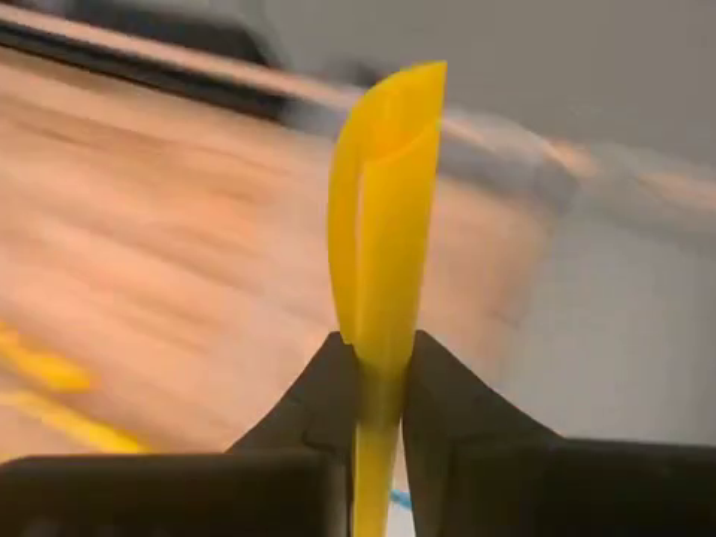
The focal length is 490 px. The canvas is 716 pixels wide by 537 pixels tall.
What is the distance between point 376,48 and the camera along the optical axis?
372 millimetres

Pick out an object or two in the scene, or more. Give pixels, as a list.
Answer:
- yellow marker (384, 194)

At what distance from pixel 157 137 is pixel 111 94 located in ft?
0.21

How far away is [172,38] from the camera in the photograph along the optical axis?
1.314 ft

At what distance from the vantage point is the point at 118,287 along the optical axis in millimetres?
366

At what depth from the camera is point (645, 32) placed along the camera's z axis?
13.13 inches

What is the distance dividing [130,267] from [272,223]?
0.12 m

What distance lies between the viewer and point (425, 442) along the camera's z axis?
73 millimetres

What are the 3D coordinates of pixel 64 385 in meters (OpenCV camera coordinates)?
(-0.228, 0.091, 0.358)

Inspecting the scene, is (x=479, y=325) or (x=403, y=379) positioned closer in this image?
(x=403, y=379)

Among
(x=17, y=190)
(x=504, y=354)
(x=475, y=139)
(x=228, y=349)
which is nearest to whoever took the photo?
(x=475, y=139)

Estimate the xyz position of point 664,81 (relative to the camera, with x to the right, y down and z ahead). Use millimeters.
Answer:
(198, -121, 326)

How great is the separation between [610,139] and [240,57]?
28.0 centimetres

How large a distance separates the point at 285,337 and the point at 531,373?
0.16 metres

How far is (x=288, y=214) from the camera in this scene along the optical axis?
0.35m

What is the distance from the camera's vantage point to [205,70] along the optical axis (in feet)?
1.20

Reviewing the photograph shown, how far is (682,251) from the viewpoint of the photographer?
30.4 cm

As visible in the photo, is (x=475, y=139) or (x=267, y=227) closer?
(x=475, y=139)
